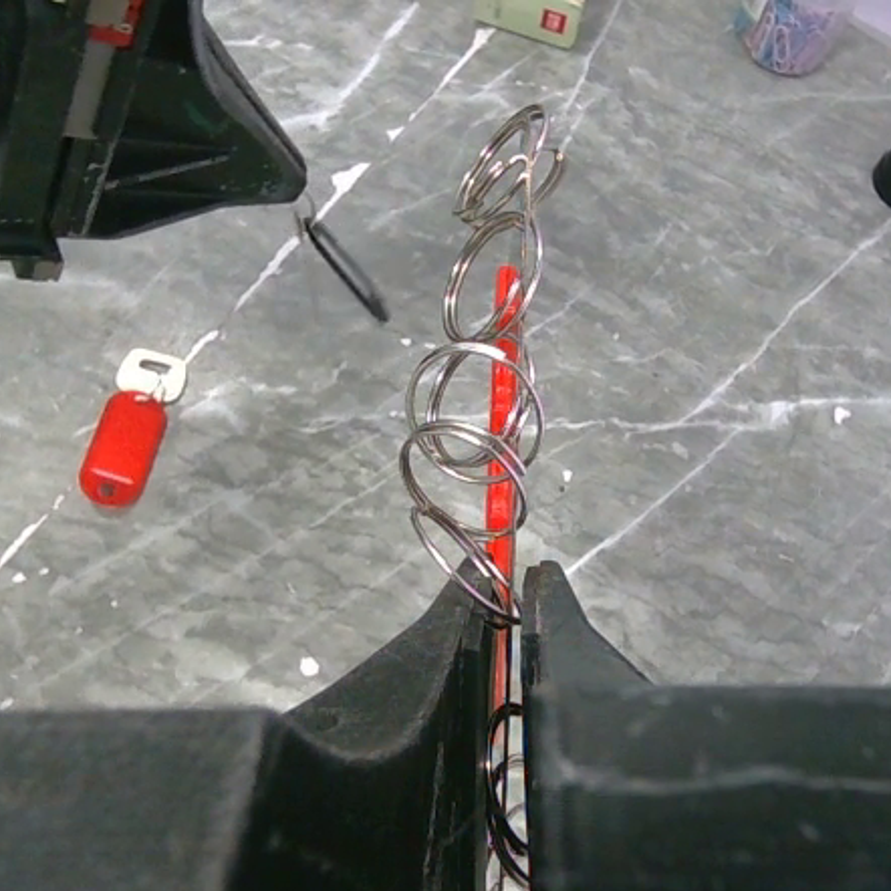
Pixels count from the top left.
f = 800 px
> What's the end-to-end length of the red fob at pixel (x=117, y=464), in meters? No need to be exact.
0.05 meters
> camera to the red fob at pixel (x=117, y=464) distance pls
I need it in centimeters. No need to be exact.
30 centimeters
